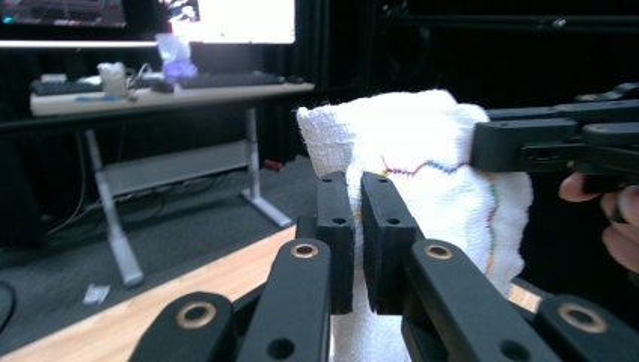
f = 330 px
**Question:** hey which is further back, the surface at 324,17 or the surface at 489,213
**Answer:** The surface at 324,17

**Question:** How far away does the surface at 273,82 sit from the point where this was shot? Round it.
**Answer:** 5 feet

**Question:** Quick one: depth of the surface at 580,276? Round it.
**Answer:** 3 feet

**Question:** What is the Euclidean distance between the cloth at pixel 422,174 and the surface at 14,100? Round it.
**Answer:** 6 feet

**Question:** The surface at 14,100 or the cloth at pixel 422,174: which one is farther away from the camera?
**Answer:** The surface at 14,100

**Question:** What distance separates the surface at 259,208 from the camera? Round it.
**Answer:** 6 feet

**Question:** need distance the surface at 489,213 to the surface at 259,208
Round it.
**Answer:** 6 feet

**Question:** The surface at 580,276 to the surface at 392,142, how far? Round it.
**Answer:** 4 feet

